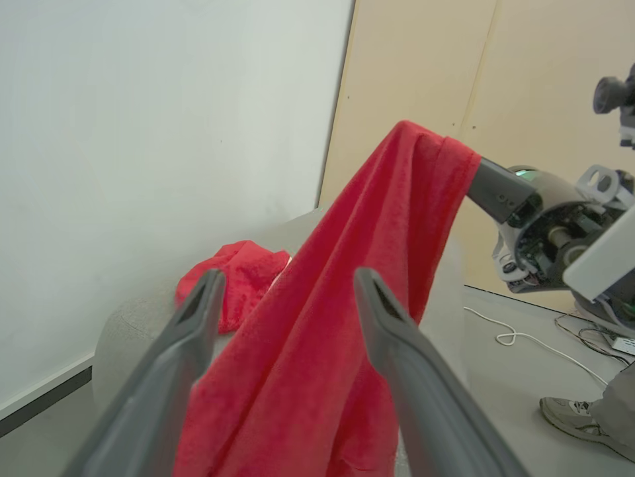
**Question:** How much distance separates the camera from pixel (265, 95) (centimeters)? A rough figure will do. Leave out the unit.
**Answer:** 109

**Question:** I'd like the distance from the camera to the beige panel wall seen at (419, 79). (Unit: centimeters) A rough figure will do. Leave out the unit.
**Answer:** 153

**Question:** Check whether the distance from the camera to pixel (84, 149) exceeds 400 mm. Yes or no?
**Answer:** Yes.

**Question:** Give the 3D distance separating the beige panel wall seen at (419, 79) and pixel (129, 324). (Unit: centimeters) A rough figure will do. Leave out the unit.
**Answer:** 156

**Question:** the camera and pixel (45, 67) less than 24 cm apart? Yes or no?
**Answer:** No.

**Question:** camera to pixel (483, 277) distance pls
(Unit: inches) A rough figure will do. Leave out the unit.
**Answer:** 63

